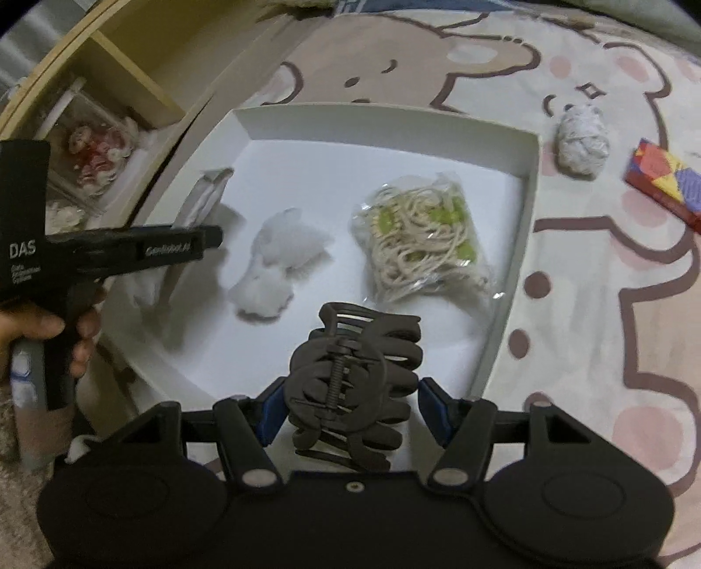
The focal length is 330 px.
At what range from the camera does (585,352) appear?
172mm

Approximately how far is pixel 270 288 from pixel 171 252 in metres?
0.080

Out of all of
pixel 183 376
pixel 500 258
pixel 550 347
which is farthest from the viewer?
pixel 183 376

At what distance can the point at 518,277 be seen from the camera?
0.163 metres

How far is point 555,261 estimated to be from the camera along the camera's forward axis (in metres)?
0.199

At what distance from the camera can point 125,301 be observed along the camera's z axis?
261 millimetres

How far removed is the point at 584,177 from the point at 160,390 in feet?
1.217

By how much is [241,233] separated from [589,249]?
0.294 metres

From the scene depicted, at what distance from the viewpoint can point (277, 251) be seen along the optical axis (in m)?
0.231

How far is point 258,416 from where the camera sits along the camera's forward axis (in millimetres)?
100

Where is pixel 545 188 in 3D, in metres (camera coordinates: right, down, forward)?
(0.152, -0.095, 0.221)

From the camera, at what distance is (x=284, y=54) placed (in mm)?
455

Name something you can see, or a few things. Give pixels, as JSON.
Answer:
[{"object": "bagged cord", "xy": [423, 239]}]

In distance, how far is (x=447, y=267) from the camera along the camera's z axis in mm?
194

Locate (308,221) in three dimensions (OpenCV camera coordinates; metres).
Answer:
(-0.042, -0.072, 0.273)

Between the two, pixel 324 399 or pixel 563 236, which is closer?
pixel 324 399
